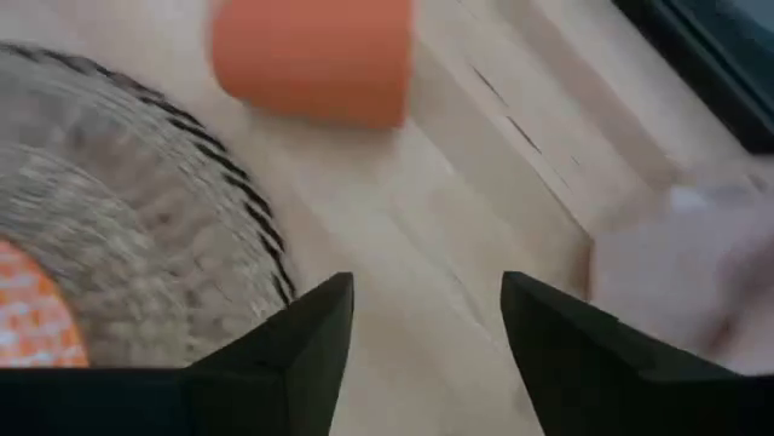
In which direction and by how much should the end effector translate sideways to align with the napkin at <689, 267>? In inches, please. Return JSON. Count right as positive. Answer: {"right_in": 7.6}
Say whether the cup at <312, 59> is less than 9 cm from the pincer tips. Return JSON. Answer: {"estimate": false}
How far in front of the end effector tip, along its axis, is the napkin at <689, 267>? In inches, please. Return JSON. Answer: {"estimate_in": 5.5}
